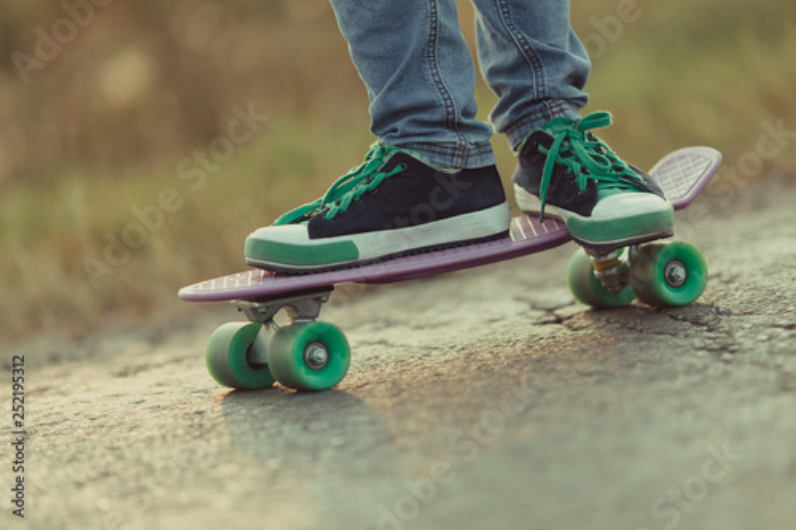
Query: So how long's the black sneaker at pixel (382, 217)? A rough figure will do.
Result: about 25 centimetres
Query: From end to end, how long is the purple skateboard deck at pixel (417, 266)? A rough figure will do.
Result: about 52 centimetres
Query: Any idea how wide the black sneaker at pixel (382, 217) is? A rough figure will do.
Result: about 11 centimetres
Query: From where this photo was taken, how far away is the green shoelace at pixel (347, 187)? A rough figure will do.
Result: about 134 centimetres
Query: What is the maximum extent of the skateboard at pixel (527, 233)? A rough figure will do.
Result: about 51 centimetres
